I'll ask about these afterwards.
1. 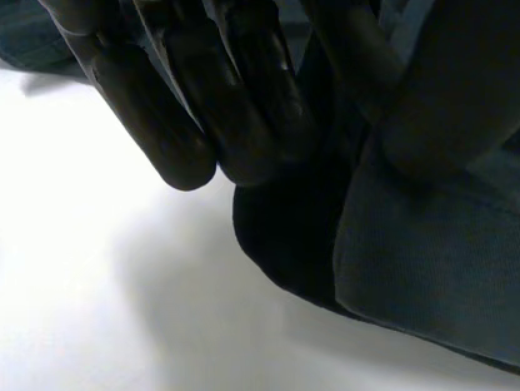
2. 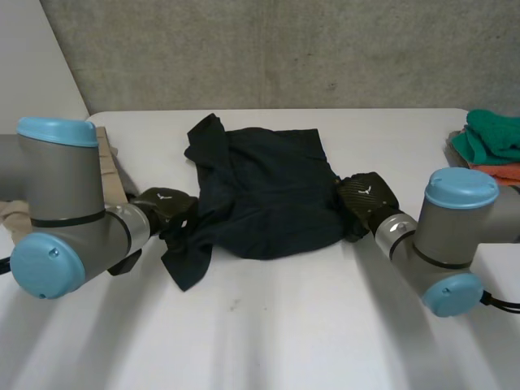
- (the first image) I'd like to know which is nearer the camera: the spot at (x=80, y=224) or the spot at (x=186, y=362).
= spot at (x=186, y=362)
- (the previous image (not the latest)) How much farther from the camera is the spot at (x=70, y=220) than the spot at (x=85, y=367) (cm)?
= 6.4
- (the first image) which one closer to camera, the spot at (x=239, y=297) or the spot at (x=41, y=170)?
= spot at (x=239, y=297)
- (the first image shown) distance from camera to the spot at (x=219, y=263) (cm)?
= 19.7
